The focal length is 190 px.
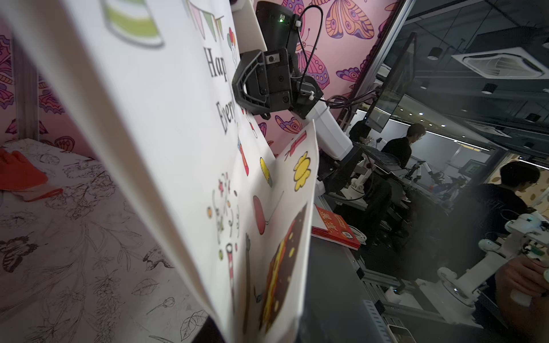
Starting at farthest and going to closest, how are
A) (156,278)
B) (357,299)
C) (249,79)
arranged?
1. (357,299)
2. (156,278)
3. (249,79)

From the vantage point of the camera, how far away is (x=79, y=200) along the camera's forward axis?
510mm

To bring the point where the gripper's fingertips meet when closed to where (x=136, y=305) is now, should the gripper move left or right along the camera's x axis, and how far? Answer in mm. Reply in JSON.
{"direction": "left", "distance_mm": 249}

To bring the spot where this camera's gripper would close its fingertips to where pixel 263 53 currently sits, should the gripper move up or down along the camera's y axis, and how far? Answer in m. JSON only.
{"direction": "up", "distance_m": 0.181}

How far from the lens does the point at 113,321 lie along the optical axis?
339 millimetres

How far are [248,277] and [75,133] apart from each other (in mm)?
875

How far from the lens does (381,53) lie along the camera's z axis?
60.6cm

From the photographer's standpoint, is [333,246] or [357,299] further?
[333,246]

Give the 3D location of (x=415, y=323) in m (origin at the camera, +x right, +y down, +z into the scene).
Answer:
(0.466, 0.453, 0.597)

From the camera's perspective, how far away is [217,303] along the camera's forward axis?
0.063 m

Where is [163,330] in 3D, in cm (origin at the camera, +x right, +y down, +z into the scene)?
(-19.0, 28.2, 35.7)

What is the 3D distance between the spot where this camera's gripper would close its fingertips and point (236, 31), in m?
0.240

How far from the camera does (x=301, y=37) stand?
0.598 meters

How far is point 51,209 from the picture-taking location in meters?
0.460

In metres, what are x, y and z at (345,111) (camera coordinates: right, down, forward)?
(0.280, -0.188, 0.676)

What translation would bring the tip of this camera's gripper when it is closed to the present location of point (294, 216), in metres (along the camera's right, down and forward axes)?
(0.016, -0.026, 0.010)

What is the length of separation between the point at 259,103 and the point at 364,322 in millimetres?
642

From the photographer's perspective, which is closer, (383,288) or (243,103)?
(243,103)

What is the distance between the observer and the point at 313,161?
13.2cm

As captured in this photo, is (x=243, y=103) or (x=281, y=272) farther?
(x=243, y=103)

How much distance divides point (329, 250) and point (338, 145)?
0.446 metres

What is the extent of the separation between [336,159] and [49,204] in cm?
73.0

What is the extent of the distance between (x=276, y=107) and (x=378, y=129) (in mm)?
519

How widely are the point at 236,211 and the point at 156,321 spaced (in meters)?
0.407

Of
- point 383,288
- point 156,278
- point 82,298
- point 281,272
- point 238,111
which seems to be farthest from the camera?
point 383,288

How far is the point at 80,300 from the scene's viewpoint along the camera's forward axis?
0.345m

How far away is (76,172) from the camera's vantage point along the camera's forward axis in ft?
1.919
